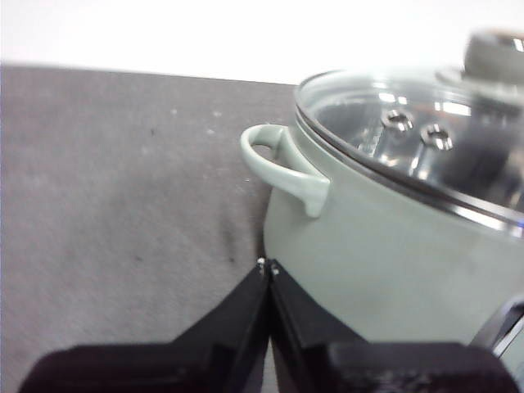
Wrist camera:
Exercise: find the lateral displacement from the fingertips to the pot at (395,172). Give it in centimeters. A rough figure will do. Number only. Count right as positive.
6
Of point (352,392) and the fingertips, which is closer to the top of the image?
the fingertips
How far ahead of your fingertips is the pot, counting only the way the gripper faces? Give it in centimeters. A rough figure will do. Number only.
6
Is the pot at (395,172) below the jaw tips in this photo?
no
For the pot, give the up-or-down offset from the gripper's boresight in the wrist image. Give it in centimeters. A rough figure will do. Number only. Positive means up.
2
